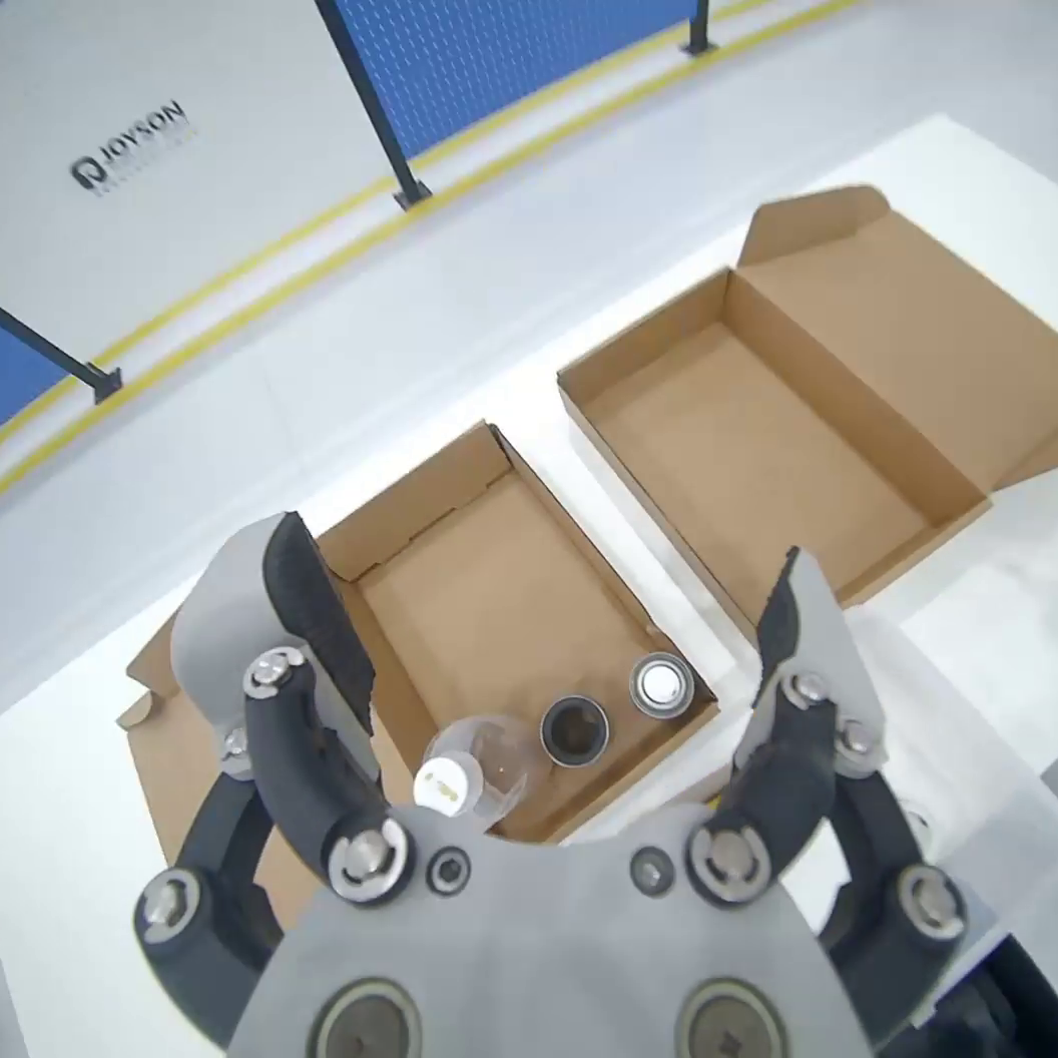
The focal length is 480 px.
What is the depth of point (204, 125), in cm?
143.2
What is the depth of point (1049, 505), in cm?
41.5
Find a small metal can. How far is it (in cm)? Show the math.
Position in the image: (660, 685)
Edges: (662, 652), (662, 719)
Size in the image = 719 - 652 = 67 px
Real size ≈ 4.4 cm
Depth = focal length · real size / size in the image = 480 · 4.4 / 67 = 31.5 cm
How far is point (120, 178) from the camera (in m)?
1.406
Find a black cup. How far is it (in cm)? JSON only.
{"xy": [575, 727], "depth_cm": 36.1}
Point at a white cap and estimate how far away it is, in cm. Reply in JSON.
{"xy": [447, 783], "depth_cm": 24.2}
